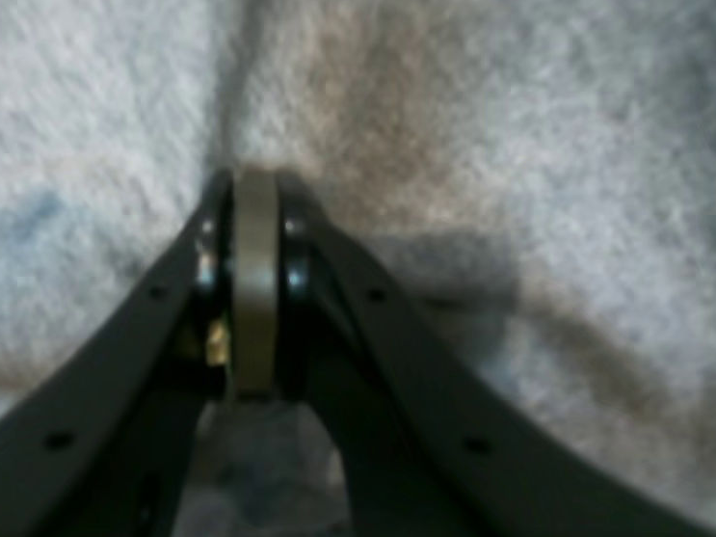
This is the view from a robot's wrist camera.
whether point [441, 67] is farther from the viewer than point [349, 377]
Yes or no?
Yes.
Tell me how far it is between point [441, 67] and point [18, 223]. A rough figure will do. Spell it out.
Ten centimetres.
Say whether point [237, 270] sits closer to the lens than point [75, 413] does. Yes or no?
No.
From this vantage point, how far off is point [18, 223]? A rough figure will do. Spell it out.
Eleven centimetres.
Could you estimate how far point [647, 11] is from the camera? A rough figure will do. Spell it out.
Ten centimetres.
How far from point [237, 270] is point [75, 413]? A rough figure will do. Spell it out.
Four centimetres.
